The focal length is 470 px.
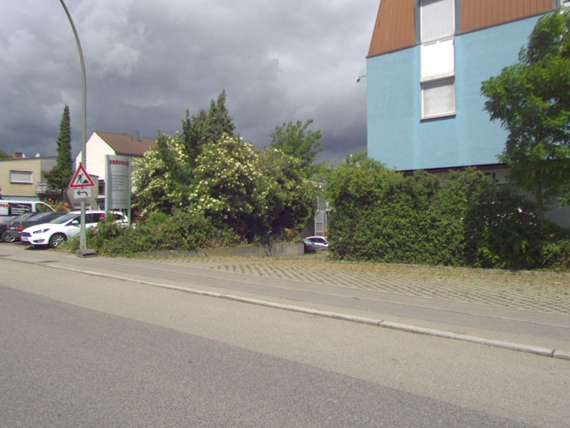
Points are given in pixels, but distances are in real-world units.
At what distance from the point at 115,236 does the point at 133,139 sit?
184 ft

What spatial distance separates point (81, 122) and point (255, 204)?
7.43 m

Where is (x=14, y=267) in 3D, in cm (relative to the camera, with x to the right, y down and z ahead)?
(-740, 142, 1269)

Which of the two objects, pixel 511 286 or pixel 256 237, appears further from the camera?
pixel 256 237

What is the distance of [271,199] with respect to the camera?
2049 cm

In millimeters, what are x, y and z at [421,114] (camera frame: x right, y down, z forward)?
(5331, -3808, 18693)

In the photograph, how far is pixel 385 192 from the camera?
1606cm

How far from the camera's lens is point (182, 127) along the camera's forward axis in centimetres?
1925

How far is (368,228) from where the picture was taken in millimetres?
16458

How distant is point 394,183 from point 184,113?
29.2 ft

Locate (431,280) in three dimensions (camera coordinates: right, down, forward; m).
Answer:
(3.14, 1.39, 10.34)

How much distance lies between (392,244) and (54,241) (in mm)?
12543

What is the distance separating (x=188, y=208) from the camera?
1915cm

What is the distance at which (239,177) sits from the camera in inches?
745

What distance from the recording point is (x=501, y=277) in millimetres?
11352

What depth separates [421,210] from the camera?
1533cm

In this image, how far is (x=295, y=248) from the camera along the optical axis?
22058 mm

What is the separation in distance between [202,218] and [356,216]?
582cm

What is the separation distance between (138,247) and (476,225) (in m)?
10.6

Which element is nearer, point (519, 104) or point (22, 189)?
point (519, 104)

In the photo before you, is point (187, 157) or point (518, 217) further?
point (187, 157)

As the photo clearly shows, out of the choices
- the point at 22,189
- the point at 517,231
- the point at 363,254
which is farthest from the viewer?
the point at 22,189

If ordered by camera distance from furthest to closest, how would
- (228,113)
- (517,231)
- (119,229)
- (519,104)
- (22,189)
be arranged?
(22,189) > (228,113) > (119,229) > (517,231) > (519,104)
